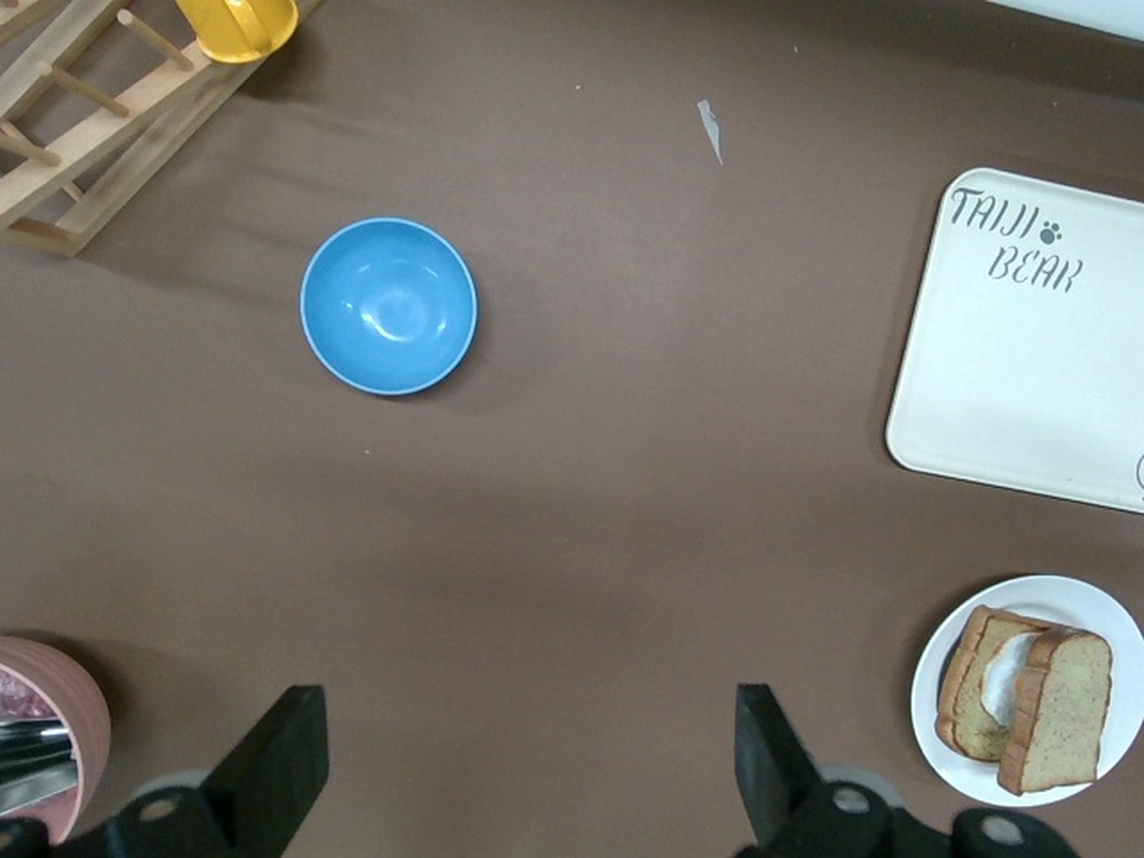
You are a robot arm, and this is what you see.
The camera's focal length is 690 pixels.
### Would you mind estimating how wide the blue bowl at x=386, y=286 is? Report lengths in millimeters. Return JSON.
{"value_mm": 135}

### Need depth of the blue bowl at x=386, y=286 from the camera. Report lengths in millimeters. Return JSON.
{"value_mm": 560}

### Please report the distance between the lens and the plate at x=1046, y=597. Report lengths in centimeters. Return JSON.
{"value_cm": 61.2}

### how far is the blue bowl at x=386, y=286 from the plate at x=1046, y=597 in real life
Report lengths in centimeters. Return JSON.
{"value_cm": 63.3}

